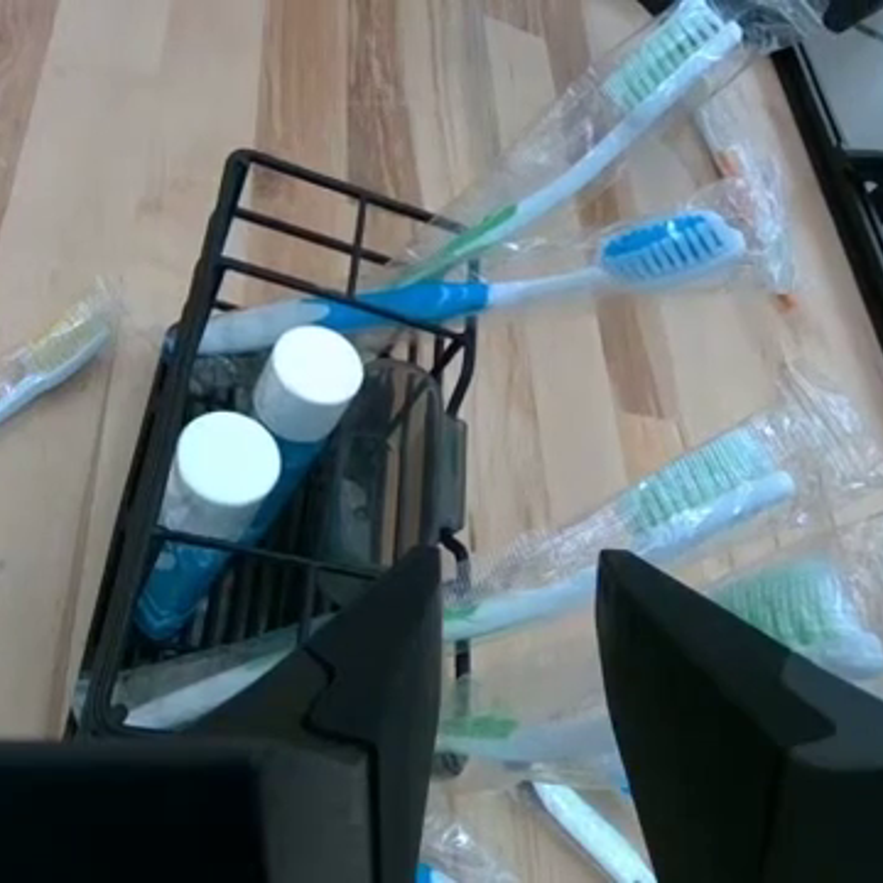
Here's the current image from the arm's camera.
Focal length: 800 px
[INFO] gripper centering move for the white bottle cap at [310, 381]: left by 4 cm, up by 0 cm
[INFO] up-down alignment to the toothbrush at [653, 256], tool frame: up by 3 cm
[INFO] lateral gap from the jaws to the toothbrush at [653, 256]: right by 4 cm
